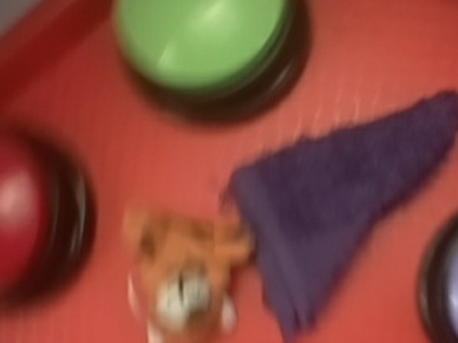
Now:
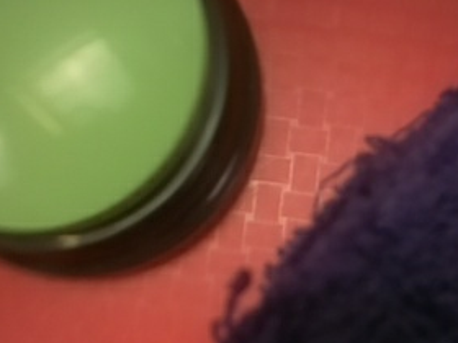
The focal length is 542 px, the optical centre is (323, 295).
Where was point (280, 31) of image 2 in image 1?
out of view
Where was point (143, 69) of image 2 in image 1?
[252, 7]
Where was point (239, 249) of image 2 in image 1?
[296, 113]
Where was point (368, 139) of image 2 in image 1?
[369, 53]
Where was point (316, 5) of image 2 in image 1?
out of view
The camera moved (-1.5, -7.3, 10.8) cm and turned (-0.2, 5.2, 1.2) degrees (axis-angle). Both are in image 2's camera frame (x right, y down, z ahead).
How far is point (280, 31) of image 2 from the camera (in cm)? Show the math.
Match in image 1: out of view, so can't triangulate
Depth ≈ 13.9 cm
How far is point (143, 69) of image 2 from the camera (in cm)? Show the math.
Match in image 1: (252, 7)
Lens distortion: too large to triangulate
Depth ≈ 10.6 cm
